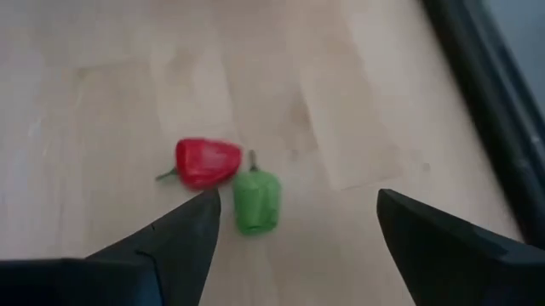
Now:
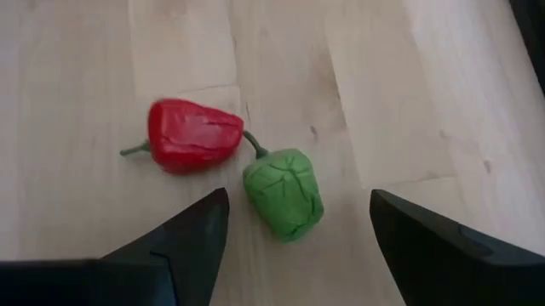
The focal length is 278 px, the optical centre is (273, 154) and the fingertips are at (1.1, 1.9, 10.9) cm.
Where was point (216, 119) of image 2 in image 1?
[223, 150]
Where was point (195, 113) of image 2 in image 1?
[208, 147]
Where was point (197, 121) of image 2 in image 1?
[210, 153]
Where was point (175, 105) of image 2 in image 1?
[194, 143]
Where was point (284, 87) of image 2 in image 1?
[269, 120]
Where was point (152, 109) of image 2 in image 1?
[178, 146]
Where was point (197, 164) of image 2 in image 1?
[210, 181]
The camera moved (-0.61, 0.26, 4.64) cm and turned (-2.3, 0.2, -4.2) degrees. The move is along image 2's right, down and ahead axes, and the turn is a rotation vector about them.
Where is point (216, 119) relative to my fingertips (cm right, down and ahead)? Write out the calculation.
In image 1: (223, 150)
Lens distortion: small
Corrected for the turn = (223, 150) rotated by (2.3, -0.2, 4.2) degrees = (223, 135)
Shift in y = 135 - 119 = 16 px
Pixels from centre = 135 - 154 = -19 px
Depth = (focal length × move down - pixels from centre × move ahead) / shift = (278 × 0.26 - (-19) × 4.64) / 16 = (72.28 - (-88.16)) / 16 = 160.44 / 16 = 10.0 cm
Right of the camera = (x - centre x) × depth / focal length = (216 - 273) × 10.0 / 278 = -2.1 cm
Down from the camera = (y - centre y) × depth / focal length = (119 - 154) × 10.0 / 278 = -1.3 cm
From the fingertips = (right, down, depth) - fingertips = (-2.1, -1.3, 10.0) - (1.1, 1.9, 10.9) = (-3.2, -3.2, -0.9) cm
If I closed now, would that point be between the fingertips? no
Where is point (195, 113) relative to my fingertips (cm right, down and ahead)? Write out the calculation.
In image 1: (208, 147)
Lens distortion: small
Corrected for the turn = (208, 147) rotated by (2.3, -0.2, 4.2) degrees = (208, 131)
Shift in y = 131 - 113 = 18 px
Pixels from centre = 131 - 154 = -23 px
Depth = (focal length × move down - pixels from centre × move ahead) / shift = (278 × 0.26 - (-23) × 4.64) / 18 = (72.28 - (-106.72)) / 18 = 179 / 18 = 9.9 cm
Right of the camera = (x - centre x) × depth / focal length = (195 - 273) × 9.9 / 278 = -2.8 cm
Down from the camera = (y - centre y) × depth / focal length = (113 - 154) × 9.9 / 278 = -1.5 cm
From the fingertips = (right, down, depth) - fingertips = (-2.8, -1.5, 9.9) - (1.1, 1.9, 10.9) = (-3.9, -3.4, -1.0) cm
If I closed now, would that point be between the fingertips? no
